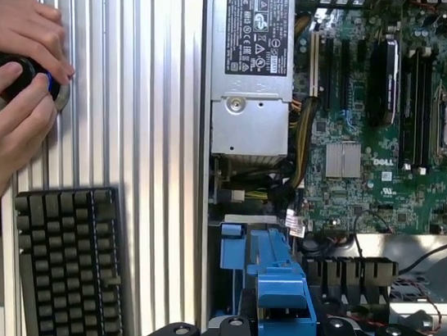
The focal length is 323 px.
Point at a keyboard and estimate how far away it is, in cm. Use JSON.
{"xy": [66, 279], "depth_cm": 40.7}
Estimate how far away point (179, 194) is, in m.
0.435
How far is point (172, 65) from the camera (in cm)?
42.7
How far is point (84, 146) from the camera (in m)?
0.428
